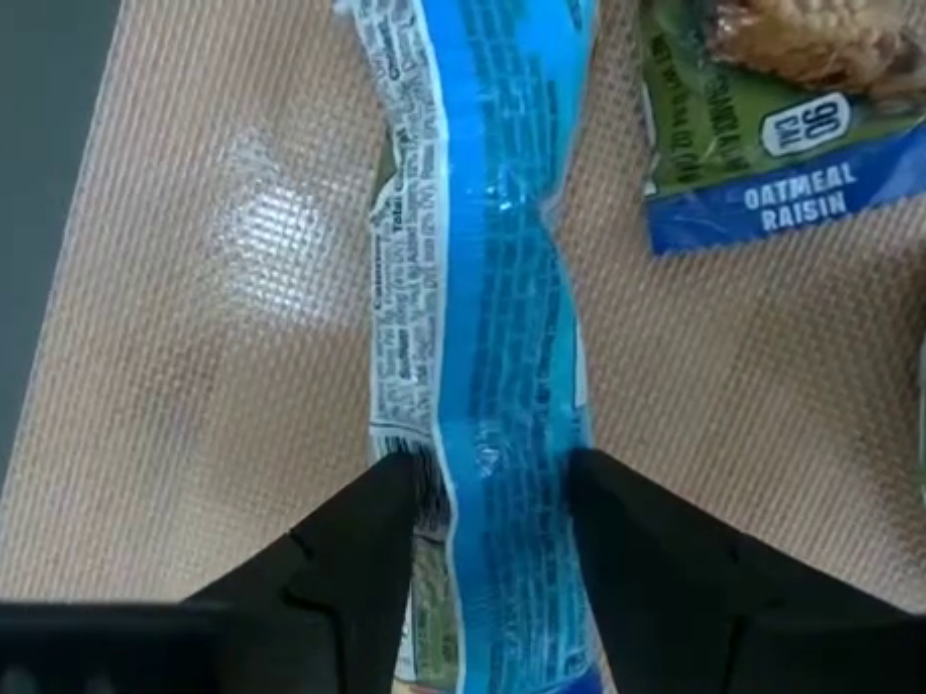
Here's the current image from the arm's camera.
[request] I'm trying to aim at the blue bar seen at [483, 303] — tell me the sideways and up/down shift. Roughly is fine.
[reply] 4 millimetres left, 31 millimetres up
